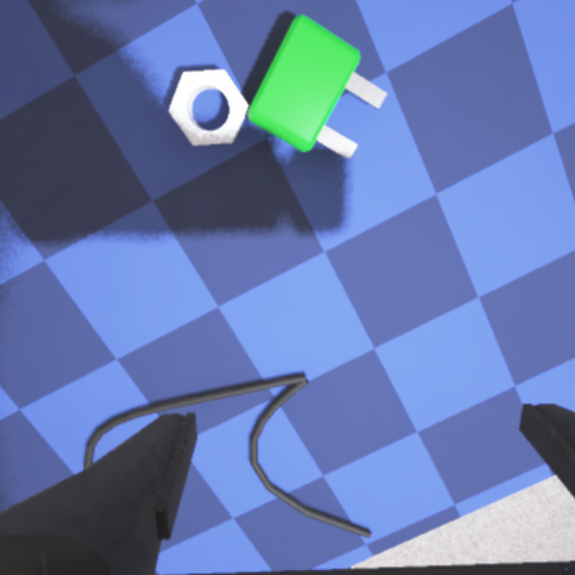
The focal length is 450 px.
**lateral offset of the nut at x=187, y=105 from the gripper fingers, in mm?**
left by 53 millimetres

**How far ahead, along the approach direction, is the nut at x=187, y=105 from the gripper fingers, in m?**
about 0.095 metres

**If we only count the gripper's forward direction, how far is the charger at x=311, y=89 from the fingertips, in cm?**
about 9.1 centimetres

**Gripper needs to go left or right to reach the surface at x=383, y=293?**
right

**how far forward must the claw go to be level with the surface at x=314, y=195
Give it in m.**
about 0.109 metres

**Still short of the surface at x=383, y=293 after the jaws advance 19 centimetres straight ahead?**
no

